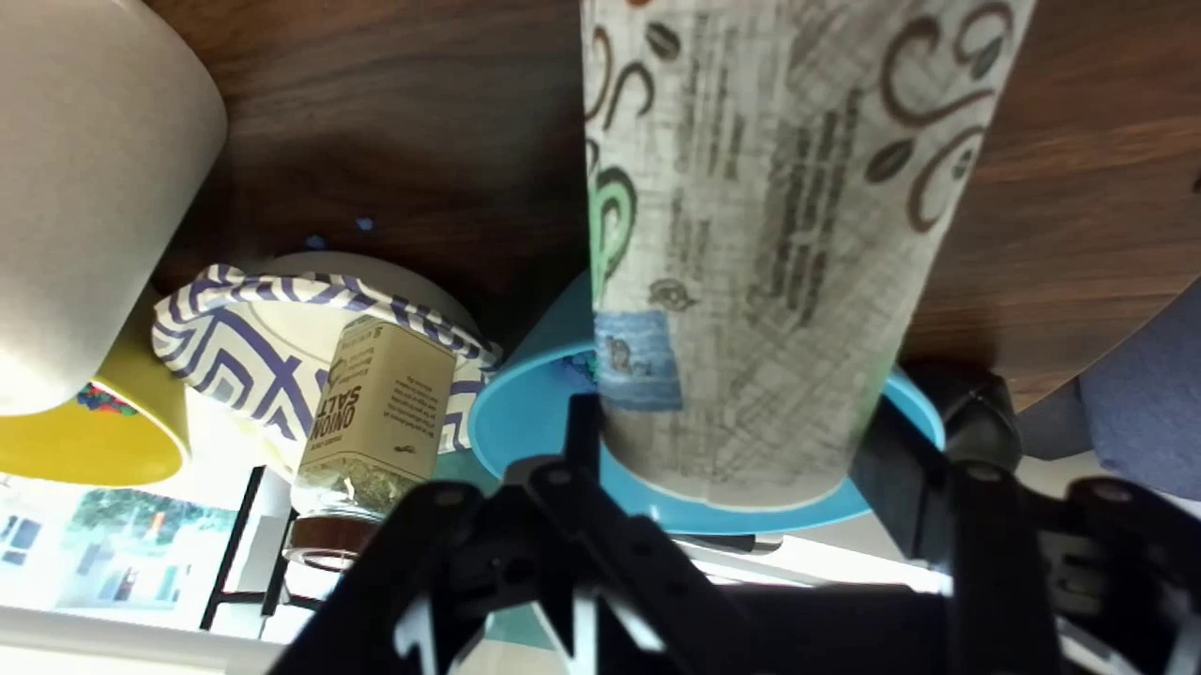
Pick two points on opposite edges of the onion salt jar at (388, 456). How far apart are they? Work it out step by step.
True size ≈ 5.2 cm
Edge pixels: (310, 432), (432, 470)
Apparent size = √((432 − 310)² + (470 − 432)²) = 128 px
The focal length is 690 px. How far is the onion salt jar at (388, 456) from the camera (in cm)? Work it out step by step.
Depth = focal length × true size / apparent size = 690 × 5.2 / 128 = 28.0 cm
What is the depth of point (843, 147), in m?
0.09
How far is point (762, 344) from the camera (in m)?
0.12
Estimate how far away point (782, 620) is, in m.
0.09
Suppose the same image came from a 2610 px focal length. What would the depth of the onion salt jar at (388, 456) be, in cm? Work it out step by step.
Depth = focal length × true size / apparent size = 2610 × 5.2 / 128 = 106.0 cm
